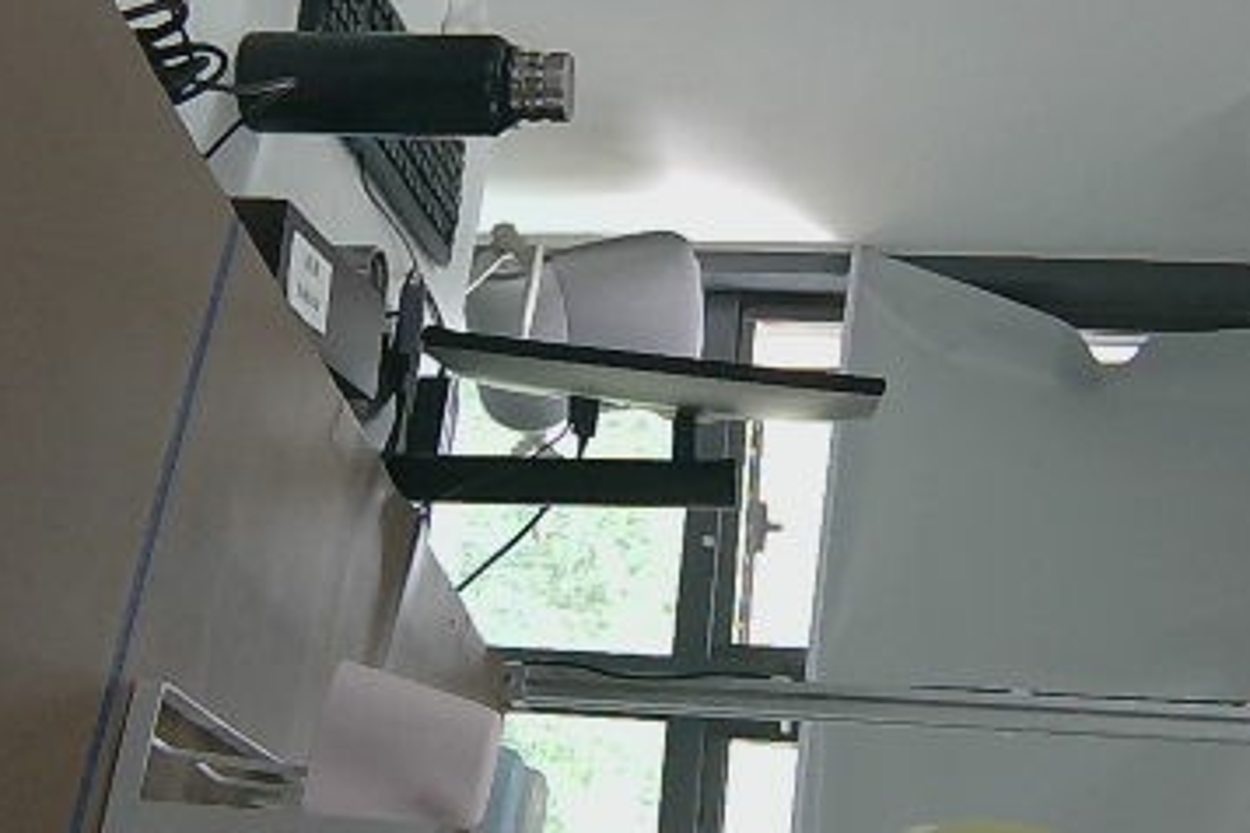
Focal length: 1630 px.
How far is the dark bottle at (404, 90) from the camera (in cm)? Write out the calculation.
Actual span ≈ 6.8 cm
Edges: (404, 33), (404, 134)
Span in pixels = 134 - 33 = 101 px
Distance = focal length * actual span / span in pixels = 1630 * 6.8 / 101 = 109.7 cm
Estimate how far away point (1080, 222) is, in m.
3.034
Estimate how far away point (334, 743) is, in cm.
75.7
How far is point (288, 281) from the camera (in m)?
1.040
